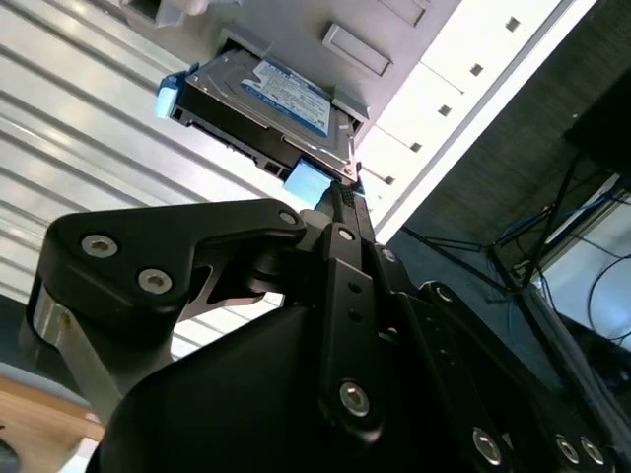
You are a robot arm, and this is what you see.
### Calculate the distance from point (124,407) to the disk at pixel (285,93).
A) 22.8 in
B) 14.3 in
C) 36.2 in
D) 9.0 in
D

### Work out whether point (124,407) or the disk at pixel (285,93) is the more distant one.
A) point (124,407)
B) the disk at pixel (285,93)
B

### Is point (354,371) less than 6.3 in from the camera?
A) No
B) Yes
B

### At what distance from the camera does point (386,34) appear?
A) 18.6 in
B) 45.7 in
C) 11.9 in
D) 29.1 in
C

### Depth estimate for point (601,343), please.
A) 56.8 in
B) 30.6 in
A

